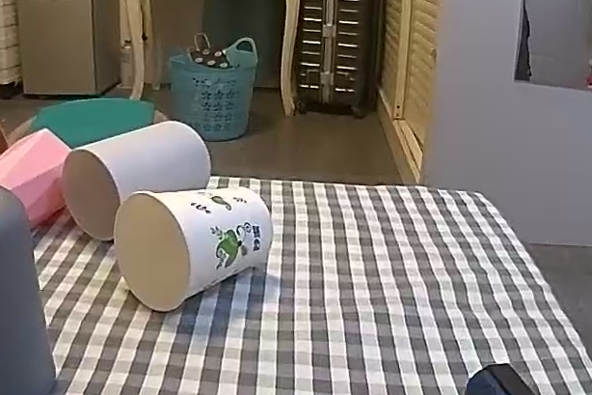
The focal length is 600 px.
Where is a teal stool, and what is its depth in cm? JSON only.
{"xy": [77, 123], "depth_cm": 86.4}
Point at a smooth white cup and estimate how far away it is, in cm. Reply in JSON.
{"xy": [179, 244], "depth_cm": 32.3}
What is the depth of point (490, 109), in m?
1.356
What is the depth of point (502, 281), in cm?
36.5
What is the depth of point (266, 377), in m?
0.292
